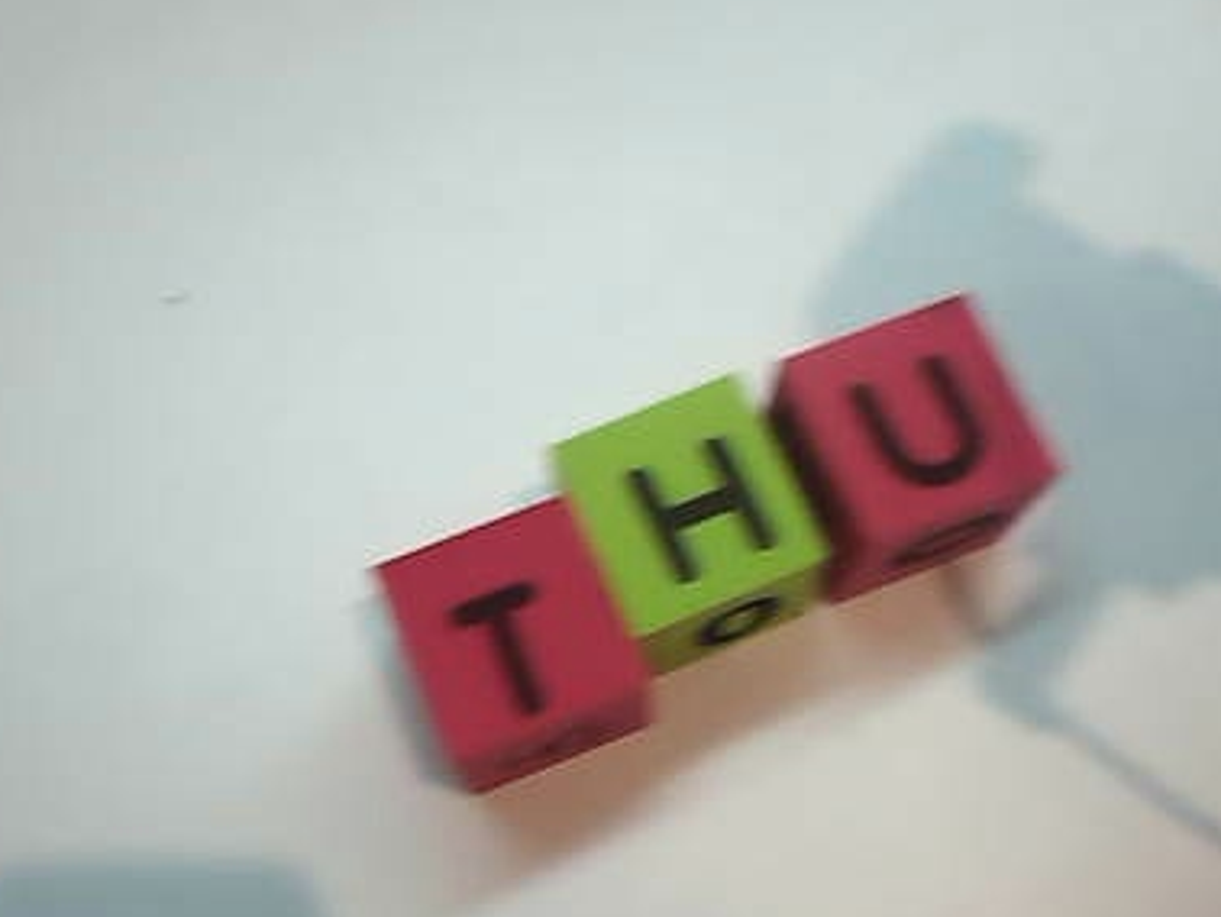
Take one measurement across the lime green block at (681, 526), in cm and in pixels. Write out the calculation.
Physical size ≈ 4.9 cm
Edge pixels: (602, 565), (791, 475)
Size in the image = sqrt((791 - 602)^2 + (565 - 475)^2) = 209 px
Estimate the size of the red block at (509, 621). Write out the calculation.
Physical size ≈ 6.1 cm
Edge pixels: (473, 531), (565, 758)
Size in the image = sqrt((565 - 473)^2 + (758 - 531)^2) = 245 px
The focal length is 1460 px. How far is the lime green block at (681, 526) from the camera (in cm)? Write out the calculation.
Distance = focal length * physical size / size in the image = 1460 * 4.9 / 209 = 34.2 cm
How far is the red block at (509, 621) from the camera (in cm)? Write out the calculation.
Distance = focal length * physical size / size in the image = 1460 * 6.1 / 245 = 36.4 cm
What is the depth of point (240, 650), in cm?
38.7
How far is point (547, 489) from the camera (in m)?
0.397
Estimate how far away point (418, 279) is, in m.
0.415
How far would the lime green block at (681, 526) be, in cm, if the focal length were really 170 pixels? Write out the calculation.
Distance = focal length * physical size / size in the image = 170 * 4.9 / 209 = 4.0 cm
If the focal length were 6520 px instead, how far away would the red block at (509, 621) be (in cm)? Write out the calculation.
Distance = focal length * physical size / size in the image = 6520 * 6.1 / 245 = 162.3 cm
